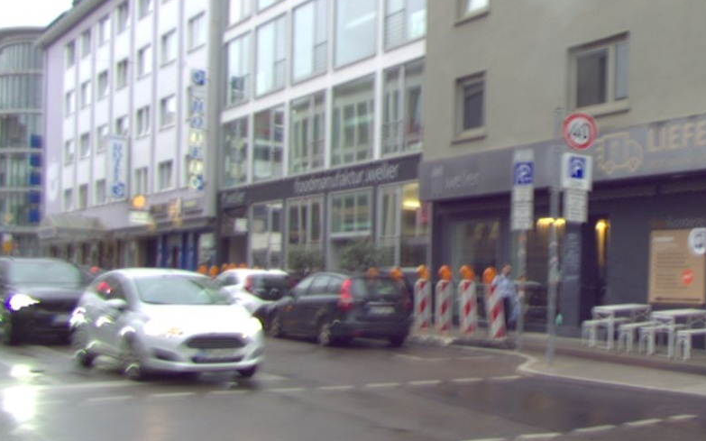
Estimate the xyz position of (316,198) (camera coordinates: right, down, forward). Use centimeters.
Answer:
(-112, -66, 3057)

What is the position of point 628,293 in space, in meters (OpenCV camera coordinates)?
(5.79, 1.45, 18.19)

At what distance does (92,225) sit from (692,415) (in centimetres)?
4493

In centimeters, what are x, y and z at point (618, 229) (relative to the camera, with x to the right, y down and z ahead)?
(566, 15, 1858)

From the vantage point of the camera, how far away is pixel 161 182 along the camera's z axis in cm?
4373

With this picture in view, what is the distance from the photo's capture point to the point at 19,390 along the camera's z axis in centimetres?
1185

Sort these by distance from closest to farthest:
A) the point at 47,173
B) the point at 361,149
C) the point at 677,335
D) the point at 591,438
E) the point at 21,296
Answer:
the point at 591,438 < the point at 677,335 < the point at 21,296 < the point at 361,149 < the point at 47,173

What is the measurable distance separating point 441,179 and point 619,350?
302 inches

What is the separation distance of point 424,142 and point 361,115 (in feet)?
22.1

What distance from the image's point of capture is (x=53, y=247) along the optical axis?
59804 mm

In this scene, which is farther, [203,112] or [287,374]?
[203,112]

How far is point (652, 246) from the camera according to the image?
17620mm

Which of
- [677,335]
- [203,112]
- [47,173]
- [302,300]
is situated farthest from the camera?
[47,173]

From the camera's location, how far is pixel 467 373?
1383cm

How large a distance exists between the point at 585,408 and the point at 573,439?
6.66 feet

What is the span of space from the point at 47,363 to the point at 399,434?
8.62 metres

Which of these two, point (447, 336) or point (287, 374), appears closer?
point (287, 374)

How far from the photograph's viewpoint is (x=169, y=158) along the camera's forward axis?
139 feet

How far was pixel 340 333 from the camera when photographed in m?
17.8

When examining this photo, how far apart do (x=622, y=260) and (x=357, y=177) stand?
37.4 feet

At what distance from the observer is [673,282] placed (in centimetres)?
1711

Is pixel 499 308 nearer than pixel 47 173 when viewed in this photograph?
Yes

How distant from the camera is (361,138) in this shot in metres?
30.6
